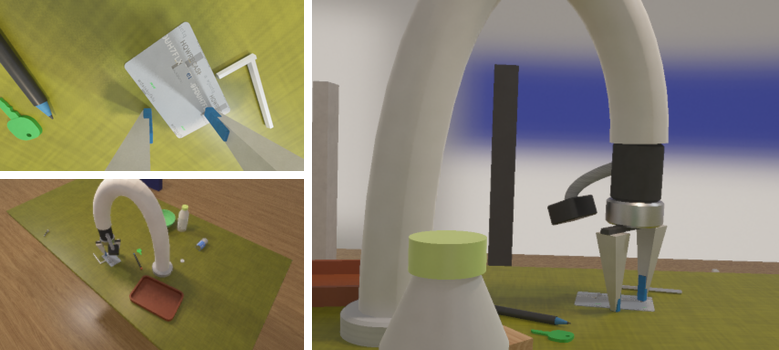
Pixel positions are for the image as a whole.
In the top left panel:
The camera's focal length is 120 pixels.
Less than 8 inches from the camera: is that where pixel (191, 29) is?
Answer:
yes
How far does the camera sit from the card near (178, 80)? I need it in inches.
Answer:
3.6 inches
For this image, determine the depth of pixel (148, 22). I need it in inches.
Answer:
3.0 inches
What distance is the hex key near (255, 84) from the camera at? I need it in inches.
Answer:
3.7 inches
